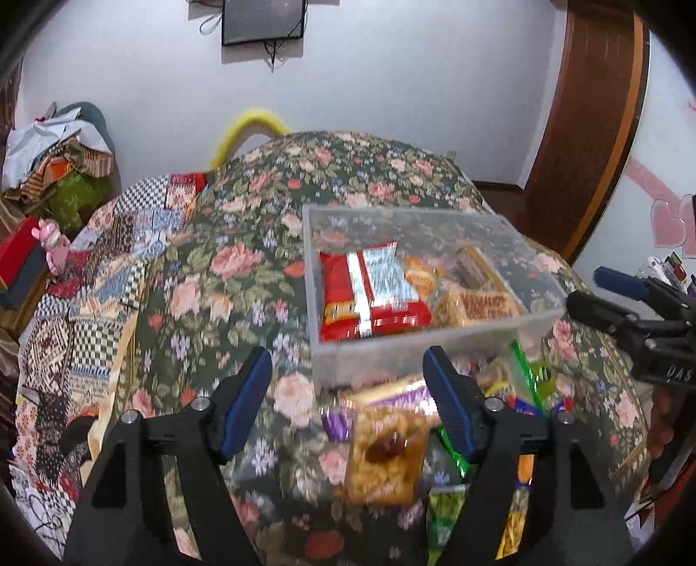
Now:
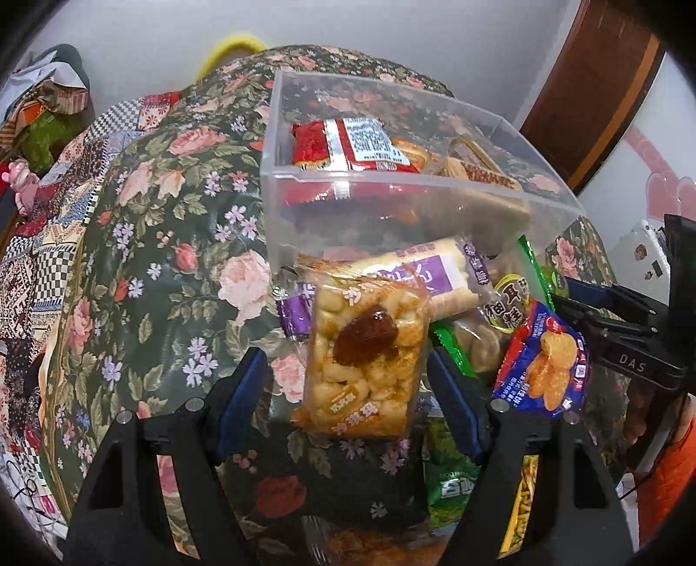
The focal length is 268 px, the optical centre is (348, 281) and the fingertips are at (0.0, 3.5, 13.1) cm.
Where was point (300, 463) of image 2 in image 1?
[340, 522]
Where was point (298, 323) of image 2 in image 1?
[338, 431]
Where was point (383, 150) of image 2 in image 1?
[397, 290]
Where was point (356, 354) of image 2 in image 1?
[380, 458]
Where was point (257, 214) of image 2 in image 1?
[299, 342]
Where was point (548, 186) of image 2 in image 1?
[540, 288]
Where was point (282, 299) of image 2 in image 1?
[325, 414]
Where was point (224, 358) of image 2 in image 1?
[283, 455]
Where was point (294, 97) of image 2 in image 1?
[319, 224]
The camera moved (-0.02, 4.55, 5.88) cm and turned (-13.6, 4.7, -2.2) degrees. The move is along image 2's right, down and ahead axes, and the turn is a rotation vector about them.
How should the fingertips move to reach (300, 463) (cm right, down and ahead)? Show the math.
Match in image 1: (340, 522)
Lens distortion: too large to triangulate
Estimated depth: about 11.2 cm
Right of the camera: about -2.5 cm
Down from the camera: about 9.3 cm
Offset = (right, down, depth) - fingertips = (-2.5, 9.3, 11.2) - (0.0, 3.5, 13.1) = (-2.5, 5.8, -1.9) cm
If I closed now, would that point be between the fingertips? no
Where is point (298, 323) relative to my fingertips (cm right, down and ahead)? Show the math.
Match in image 1: (338, 431)
Lens distortion: too large to triangulate
Estimated depth: about 14.2 cm
Right of the camera = (x - centre x) * depth / focal length = (298 - 348) * 14.2 / 268 = -2.6 cm
Down from the camera = (y - centre y) * depth / focal length = (323 - 281) * 14.2 / 268 = 2.2 cm
Offset = (right, down, depth) - fingertips = (-2.6, 2.2, 14.2) - (0.0, 3.5, 13.1) = (-2.6, -1.3, 1.1) cm
If I closed now, would that point be between the fingertips? maybe
